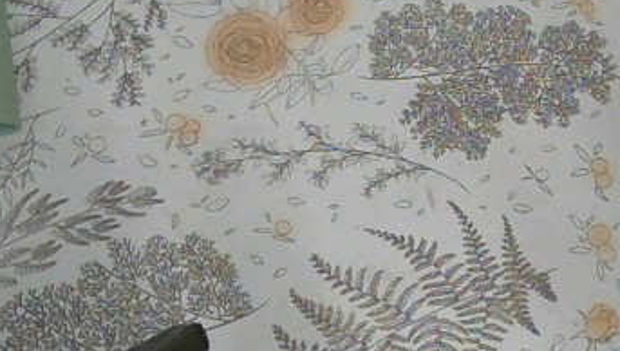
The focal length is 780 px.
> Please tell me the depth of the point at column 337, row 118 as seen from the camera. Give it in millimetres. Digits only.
390
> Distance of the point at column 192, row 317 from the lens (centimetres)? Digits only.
36.0
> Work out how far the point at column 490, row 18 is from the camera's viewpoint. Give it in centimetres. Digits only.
40.7
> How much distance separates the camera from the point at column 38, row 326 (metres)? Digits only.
0.359
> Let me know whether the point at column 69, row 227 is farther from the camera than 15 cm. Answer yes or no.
Yes
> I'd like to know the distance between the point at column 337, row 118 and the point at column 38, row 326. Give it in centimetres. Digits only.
16.5
